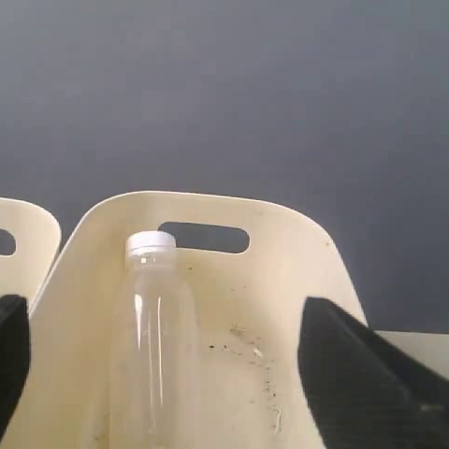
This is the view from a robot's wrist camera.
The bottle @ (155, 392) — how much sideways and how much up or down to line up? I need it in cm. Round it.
1 centimeter to the left; 20 centimeters down

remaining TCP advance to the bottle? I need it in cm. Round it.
Around 19 centimeters

